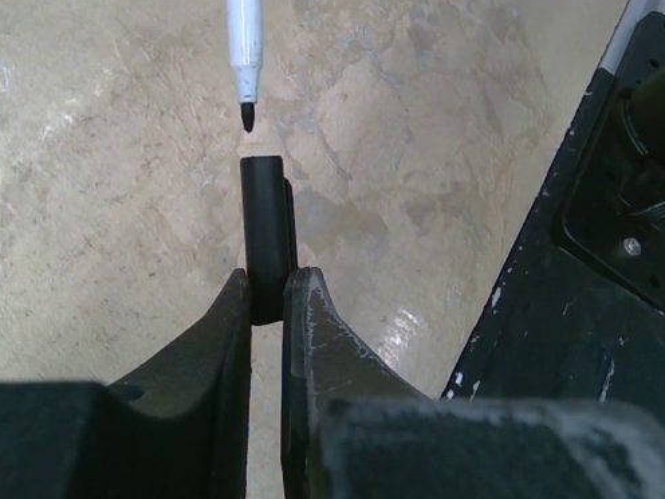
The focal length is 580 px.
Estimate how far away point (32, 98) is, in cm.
23.3
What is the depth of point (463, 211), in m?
0.275
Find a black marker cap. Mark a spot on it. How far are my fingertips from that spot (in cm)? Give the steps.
Where the fingertips would meet: at (280, 278), depth ≈ 14.8 cm
Black marker cap: at (267, 211), depth ≈ 13.8 cm
Forward = object depth - fingertip depth = 13.8 - 14.8 = -1.0 cm
Right of the fingertips ≈ -0.3 cm
Down from the fingertips ≈ -1.8 cm
Total distance = sqrt(forward^2 + right^2 + down^2) = sqrt((-1.0)^2 + (-0.3)^2 + (-1.8)^2) = 2.1 cm
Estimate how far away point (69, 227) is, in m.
0.216
